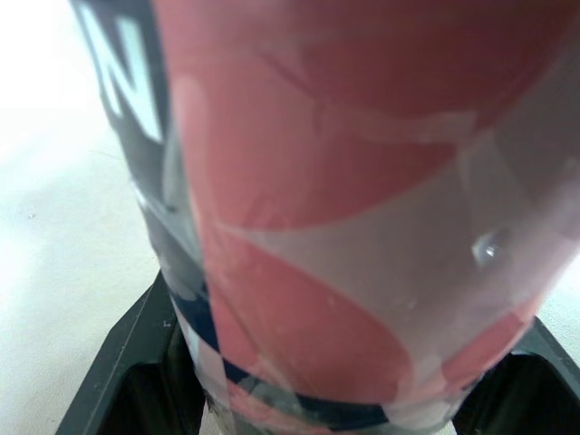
Quick one: the spot at pixel (79, 256) nearer the lens than the spot at pixel (163, 30)? Answer: no
camera distance: the spot at pixel (507, 401) less than the spot at pixel (358, 62)? Answer: no
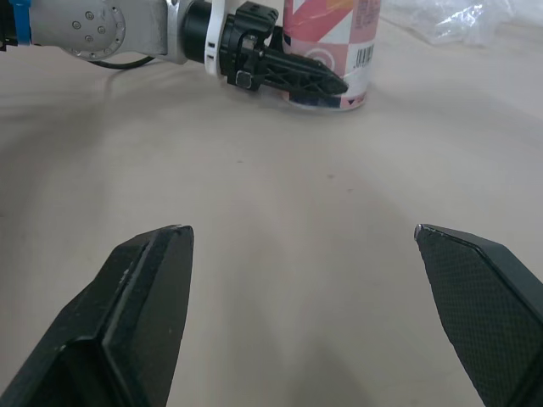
Quick one: the spot at pixel (148, 85) nearer the lens than the spot at pixel (393, 33)? Answer: yes
camera distance: the spot at pixel (287, 94) less than the spot at pixel (183, 231)? Answer: no
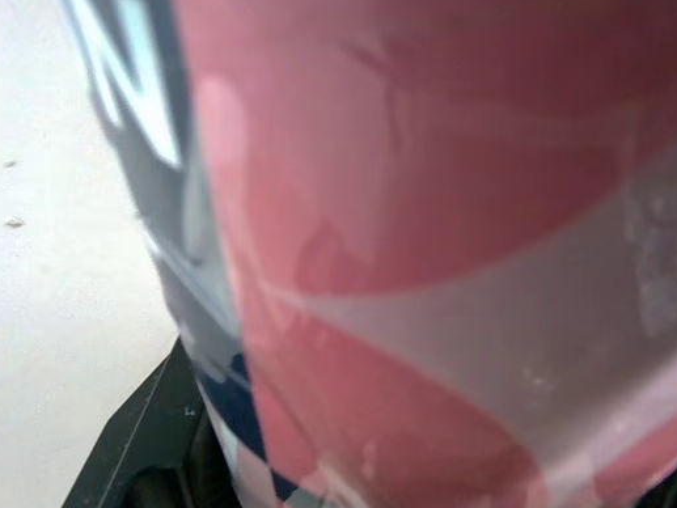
Quick one: the spot at pixel (56, 333) nearer the lens than the spot at pixel (240, 482)? Answer: no
camera distance: the spot at pixel (51, 287) less than the spot at pixel (202, 495)? Answer: no
